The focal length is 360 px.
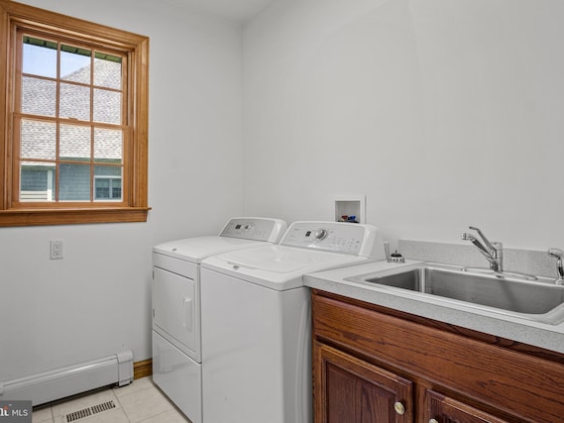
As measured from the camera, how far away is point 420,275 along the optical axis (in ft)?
5.26

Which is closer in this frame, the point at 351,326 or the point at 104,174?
the point at 351,326

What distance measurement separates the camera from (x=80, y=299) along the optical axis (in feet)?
7.57

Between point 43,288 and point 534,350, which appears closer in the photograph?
point 534,350

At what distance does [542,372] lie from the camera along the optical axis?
82 centimetres

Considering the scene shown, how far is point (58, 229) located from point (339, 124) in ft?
6.09

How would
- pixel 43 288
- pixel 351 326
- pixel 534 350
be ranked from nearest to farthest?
pixel 534 350, pixel 351 326, pixel 43 288

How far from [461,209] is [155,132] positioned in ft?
6.70

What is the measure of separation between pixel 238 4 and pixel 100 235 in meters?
1.95

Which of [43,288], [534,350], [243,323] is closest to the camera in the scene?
[534,350]

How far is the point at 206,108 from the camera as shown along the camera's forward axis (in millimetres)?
2824

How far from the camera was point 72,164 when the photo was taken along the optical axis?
2.36 m

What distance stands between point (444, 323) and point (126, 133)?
2370 mm

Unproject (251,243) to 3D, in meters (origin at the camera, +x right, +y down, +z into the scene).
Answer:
(-0.20, 0.20, 2.31)

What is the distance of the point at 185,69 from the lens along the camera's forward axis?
8.91 feet

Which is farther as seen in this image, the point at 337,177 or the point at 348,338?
the point at 337,177

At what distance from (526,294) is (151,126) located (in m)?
2.39

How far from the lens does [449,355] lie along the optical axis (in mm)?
983

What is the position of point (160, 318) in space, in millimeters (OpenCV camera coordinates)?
(-787, 690, 2311)

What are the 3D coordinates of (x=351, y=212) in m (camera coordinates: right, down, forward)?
(0.41, 0.01, 2.14)

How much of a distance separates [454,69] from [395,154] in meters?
0.46

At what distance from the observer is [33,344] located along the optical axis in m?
2.14

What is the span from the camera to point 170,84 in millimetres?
2645
